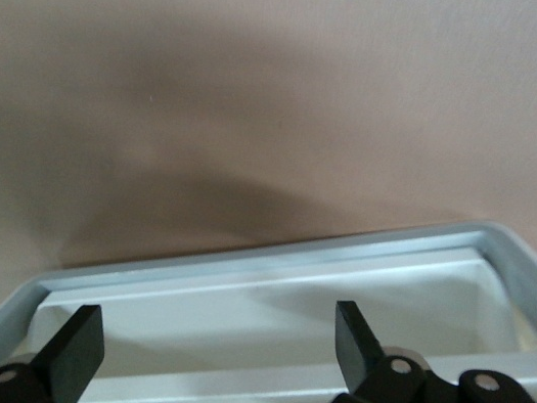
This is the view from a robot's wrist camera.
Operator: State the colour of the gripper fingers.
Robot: The gripper fingers are black.
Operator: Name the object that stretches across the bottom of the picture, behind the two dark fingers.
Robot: It looks like a white plastic tray or bin with a raised grey rim.
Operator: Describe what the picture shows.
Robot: Two gripper fingers reach over a pale container with a rounded rim, which sits against a plain brownish-beige surface with soft shadows on it.
Operator: Where is the point at [264, 301] left-right relative to the gripper fingers, and how far?
Robot: 2.0 centimetres right
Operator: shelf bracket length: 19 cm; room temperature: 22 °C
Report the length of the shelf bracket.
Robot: The shelf bracket is 19 cm long.
Operator: gripper pushed 2 centimetres where it points... still short of the point at [264, 301]? Yes or no?
Robot: yes
